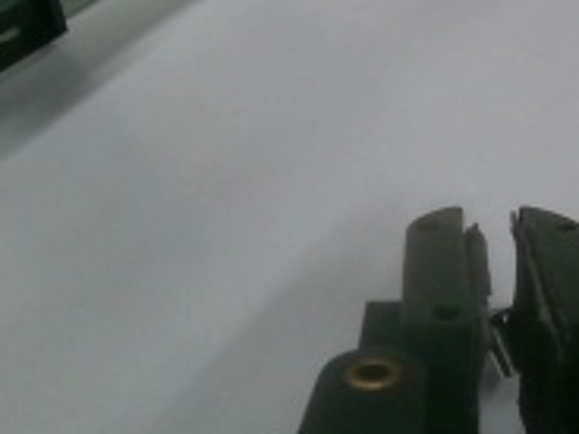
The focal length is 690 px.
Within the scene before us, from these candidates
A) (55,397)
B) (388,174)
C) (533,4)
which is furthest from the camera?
(533,4)

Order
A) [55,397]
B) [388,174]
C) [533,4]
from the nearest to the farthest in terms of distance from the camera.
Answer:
1. [55,397]
2. [388,174]
3. [533,4]

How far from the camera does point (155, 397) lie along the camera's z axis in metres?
0.109

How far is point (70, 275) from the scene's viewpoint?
12.0cm

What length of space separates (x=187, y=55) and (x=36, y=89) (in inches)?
1.13

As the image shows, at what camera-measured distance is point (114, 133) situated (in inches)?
5.35

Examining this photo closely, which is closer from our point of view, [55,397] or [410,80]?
[55,397]

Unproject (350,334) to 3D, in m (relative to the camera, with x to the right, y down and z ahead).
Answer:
(0.010, 0.020, 0.113)

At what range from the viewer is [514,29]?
154 millimetres

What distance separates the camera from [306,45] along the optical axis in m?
0.150

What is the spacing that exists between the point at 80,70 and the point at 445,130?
73 millimetres

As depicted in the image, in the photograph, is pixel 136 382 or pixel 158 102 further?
pixel 158 102

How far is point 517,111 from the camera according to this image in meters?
0.141

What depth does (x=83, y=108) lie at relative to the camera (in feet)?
0.456

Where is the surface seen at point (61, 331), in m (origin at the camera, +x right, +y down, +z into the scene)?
(-0.035, 0.018, 0.115)

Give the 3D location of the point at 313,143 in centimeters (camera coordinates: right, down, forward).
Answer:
(0.5, -1.4, 13.5)

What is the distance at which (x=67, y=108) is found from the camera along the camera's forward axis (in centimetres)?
13.9

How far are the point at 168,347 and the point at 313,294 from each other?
0.024 metres

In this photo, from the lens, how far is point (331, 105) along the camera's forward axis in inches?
5.54

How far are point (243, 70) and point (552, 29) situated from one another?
73 millimetres

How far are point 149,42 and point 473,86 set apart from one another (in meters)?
0.068

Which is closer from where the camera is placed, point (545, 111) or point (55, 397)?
point (55, 397)

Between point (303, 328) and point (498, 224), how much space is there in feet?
0.127
